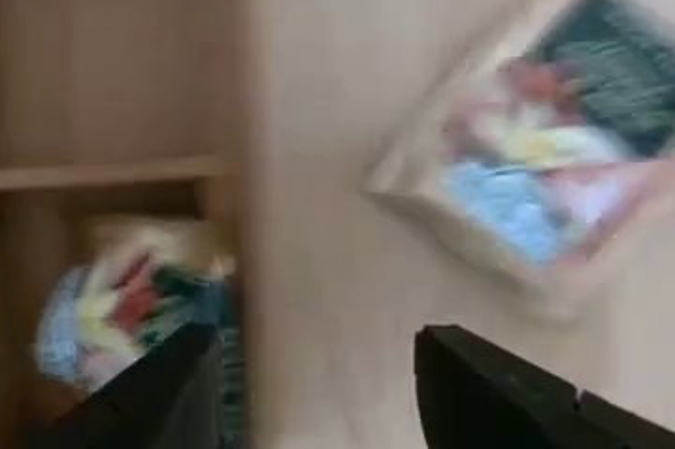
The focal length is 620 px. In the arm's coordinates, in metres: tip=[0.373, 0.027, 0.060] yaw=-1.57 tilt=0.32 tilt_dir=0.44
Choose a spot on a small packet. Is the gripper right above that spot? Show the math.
Small packet: at (545, 144)
Spot straight below the gripper: (328, 283)
Offset right in the image ≈ 0.055 m
Offset up in the image ≈ 0.038 m
Image right, in the arm's axes = (cos(yaw), sin(yaw)) = (cos(-1.57), sin(-1.57)) = (0.001, -1.000)
Image up, in the arm's axes = (-sin(yaw), cos(yaw)) = (1.000, 0.001)
Move = offset right × image right + offset up × image up = 0.055 × (0.001, -1.000) + 0.038 × (1.000, 0.001) = (0.038, -0.055) m
Target = tip + move = (0.373, 0.027) + (0.038, -0.055) = (0.411, -0.028) m
Length of the move = √(0.038² + (-0.055)²) = 0.067 m
Lined up (within 0.02 m)? 0.067 ≥ 0.02, so no
